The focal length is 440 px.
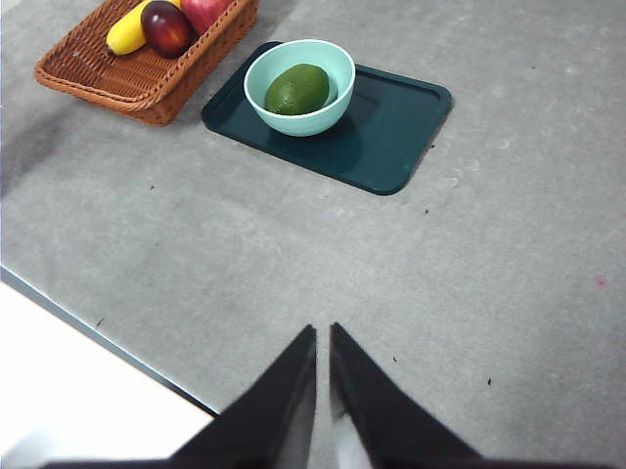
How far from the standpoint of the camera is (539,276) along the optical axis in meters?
0.394

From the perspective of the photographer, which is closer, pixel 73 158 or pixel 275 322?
pixel 275 322

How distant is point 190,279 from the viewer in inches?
16.95

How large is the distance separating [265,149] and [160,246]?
15.7 centimetres

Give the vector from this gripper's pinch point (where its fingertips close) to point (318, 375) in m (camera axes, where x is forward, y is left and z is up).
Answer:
(0.246, 0.003, -0.090)

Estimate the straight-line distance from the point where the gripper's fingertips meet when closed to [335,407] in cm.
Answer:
2.2

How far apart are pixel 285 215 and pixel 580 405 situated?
30.4 cm

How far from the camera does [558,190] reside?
437 millimetres

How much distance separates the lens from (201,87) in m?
0.577

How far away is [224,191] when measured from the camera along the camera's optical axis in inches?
19.04

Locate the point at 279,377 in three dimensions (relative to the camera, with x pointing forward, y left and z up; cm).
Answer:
(9.1, 0.9, -3.0)

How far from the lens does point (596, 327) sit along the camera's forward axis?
1.198 ft

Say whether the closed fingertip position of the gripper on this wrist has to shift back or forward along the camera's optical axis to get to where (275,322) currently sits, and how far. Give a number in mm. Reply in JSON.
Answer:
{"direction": "forward", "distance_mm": 275}

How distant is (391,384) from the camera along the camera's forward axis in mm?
89

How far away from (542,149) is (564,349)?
212 mm

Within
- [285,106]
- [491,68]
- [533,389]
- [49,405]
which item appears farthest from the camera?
[491,68]

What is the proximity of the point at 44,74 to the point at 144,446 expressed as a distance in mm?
440

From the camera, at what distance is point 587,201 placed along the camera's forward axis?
0.427 meters

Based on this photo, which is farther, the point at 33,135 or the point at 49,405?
the point at 33,135

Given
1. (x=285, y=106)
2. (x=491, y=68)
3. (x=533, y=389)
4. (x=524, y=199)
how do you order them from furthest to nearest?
(x=491, y=68) → (x=285, y=106) → (x=524, y=199) → (x=533, y=389)

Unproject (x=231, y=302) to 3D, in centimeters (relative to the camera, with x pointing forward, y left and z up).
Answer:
(41.4, 8.4, -6.5)

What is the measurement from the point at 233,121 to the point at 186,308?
23.8 cm

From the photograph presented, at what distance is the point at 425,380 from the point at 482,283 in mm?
102

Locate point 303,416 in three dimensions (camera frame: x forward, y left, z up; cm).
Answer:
(9.2, 0.4, -3.8)

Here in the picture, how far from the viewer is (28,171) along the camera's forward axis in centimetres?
53.3

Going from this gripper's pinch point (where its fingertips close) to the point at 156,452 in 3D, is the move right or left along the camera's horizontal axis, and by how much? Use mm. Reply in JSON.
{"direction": "left", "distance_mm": 131}
